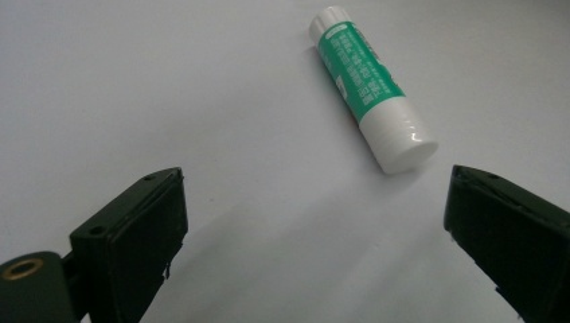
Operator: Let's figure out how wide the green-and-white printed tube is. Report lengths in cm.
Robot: 2.3
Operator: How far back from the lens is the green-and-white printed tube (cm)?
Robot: 12.2
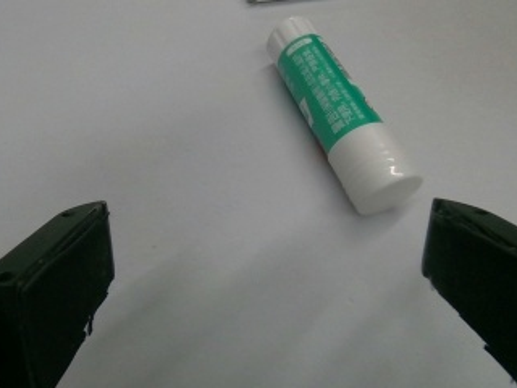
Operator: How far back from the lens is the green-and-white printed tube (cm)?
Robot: 12.3
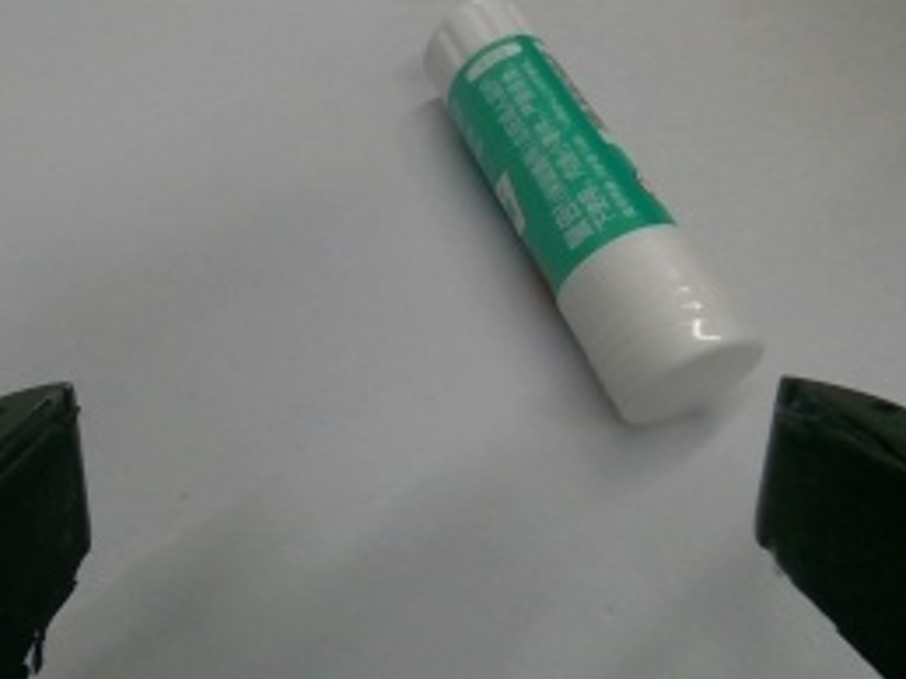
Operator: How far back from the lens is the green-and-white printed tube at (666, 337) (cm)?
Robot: 12.4
